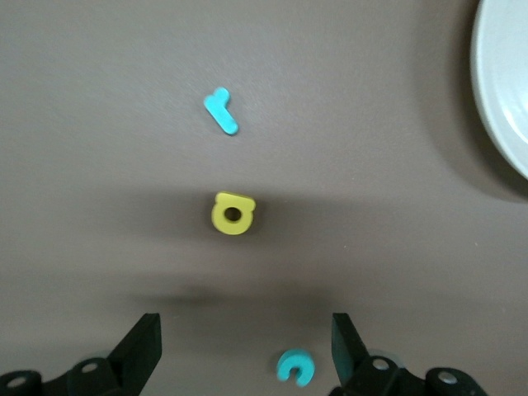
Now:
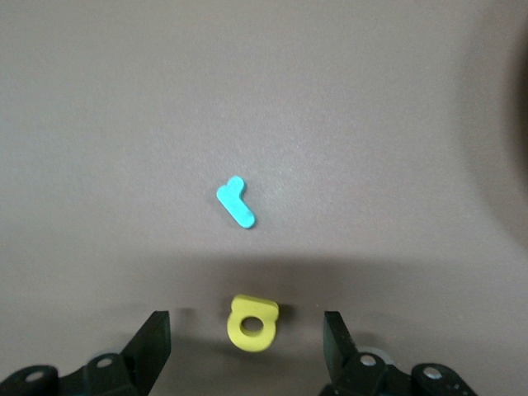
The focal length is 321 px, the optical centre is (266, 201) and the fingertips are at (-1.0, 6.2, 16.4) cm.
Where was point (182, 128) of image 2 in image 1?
[171, 38]
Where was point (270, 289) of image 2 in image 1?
[248, 188]
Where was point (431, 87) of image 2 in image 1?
[395, 18]
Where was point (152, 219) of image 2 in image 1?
[144, 122]
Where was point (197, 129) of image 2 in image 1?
[185, 40]
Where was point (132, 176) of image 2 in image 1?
[123, 81]
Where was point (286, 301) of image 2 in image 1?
[261, 197]
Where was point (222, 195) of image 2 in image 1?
[208, 104]
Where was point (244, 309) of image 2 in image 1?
[226, 202]
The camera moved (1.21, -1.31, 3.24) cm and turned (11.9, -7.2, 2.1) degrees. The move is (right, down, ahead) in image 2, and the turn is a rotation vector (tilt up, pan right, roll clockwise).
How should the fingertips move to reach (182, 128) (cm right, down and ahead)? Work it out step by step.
In image 1: (171, 38)
Lens distortion: small
Corrected for the turn = (171, 38) rotated by (-11.9, 7.2, -2.1) degrees = (215, 121)
Shift in x = 215 - 182 = 33 px
Pixels from centre = 215 - 266 = -51 px
Depth = (focal length · move right - pixels from centre · move ahead) / shift = (321 · 1.21 - (-51) · 3.24) / 33 = (388.41 - (-165.24)) / 33 = 553.65 / 33 = 16.8 cm
Right of the camera = (x - centre x) · depth / focal length = (182 - 266) · 16.8 / 321 = -4.4 cm
Down from the camera = (y - centre y) · depth / focal length = (128 - 201) · 16.8 / 321 = -3.8 cm
From the fingertips = (right, down, depth) - fingertips = (-4.4, -3.8, 16.8) - (-1.0, 6.2, 16.4) = (-3.4, -10.0, 0.4) cm
If I closed now, would that point be between the fingertips? no
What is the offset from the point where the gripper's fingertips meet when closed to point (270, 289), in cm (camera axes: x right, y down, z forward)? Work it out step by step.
In image 1: (248, 188)
Lens distortion: small
Corrected for the turn = (248, 188) rotated by (-11.9, 7.2, -2.1) degrees = (289, 255)
Shift in y = 255 - 289 = -34 px
Pixels from centre = 255 - 201 = 54 px
Depth = (focal length · move down - pixels from centre · move ahead) / shift = (321 · (-1.31) - 54 · 3.24) / (-34) = (-420.51 - 174.96) / (-34) = -595.47 / (-34) = 17.5 cm
Right of the camera = (x - centre x) · depth / focal length = (270 - 266) · 17.5 / 321 = 0.2 cm
Down from the camera = (y - centre y) · depth / focal length = (289 - 201) · 17.5 / 321 = 4.8 cm
From the fingertips = (right, down, depth) - fingertips = (0.2, 4.8, 17.5) - (-1.0, 6.2, 16.4) = (1.2, -1.4, 1.1) cm
If I closed now, would that point be between the fingertips? maybe
